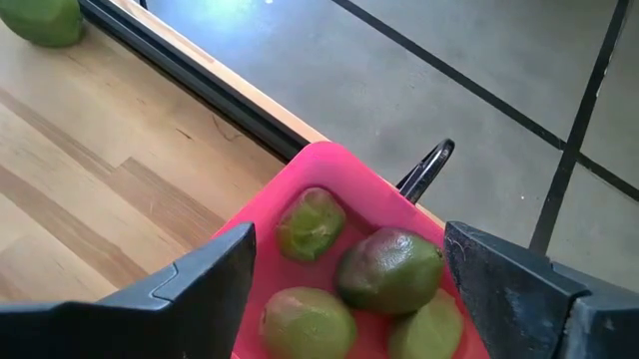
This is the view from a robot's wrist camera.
Relative to the gripper, the green fruit seen at (307, 328) is on the left.
The TCP must translate sideways to align with the pink basket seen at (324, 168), by 11 mm to the left.
The pink basket lies ahead of the gripper tips, along the gripper axis, by 101 mm.
